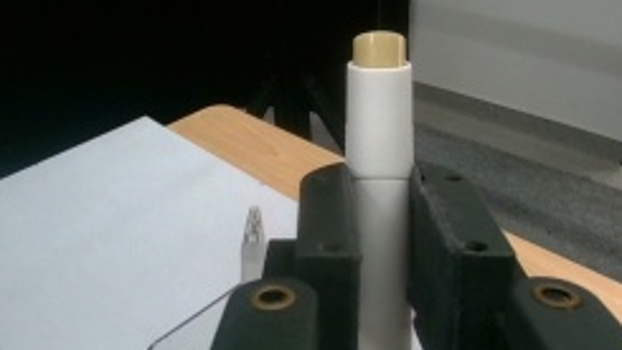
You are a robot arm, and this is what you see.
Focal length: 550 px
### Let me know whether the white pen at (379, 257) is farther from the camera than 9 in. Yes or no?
no

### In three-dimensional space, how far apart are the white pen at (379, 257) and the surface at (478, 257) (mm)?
approx. 27 mm

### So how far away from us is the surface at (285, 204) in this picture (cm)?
approx. 46.6 cm

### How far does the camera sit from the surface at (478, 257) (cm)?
approx. 7.4 cm

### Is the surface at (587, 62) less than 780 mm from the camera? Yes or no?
no

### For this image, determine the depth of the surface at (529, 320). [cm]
approx. 6.6 cm

